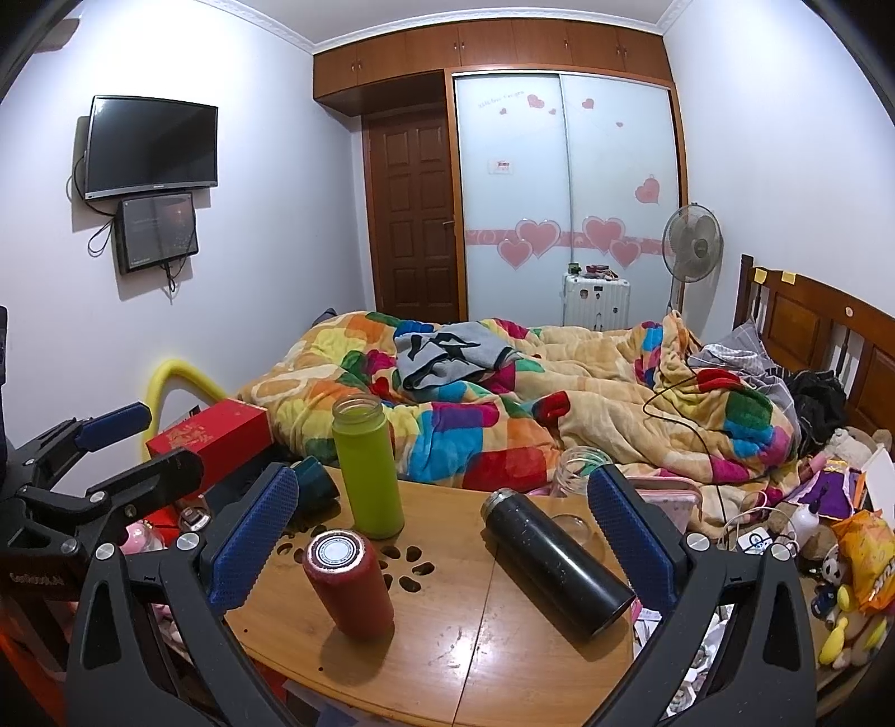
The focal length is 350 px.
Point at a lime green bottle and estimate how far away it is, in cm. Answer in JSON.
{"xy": [367, 465], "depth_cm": 35.4}
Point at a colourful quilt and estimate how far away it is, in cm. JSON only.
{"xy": [504, 402], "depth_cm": 76.7}
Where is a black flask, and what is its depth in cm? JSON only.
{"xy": [554, 561], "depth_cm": 28.9}
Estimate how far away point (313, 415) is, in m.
0.730
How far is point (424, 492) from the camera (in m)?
0.485
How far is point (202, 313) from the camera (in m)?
1.333
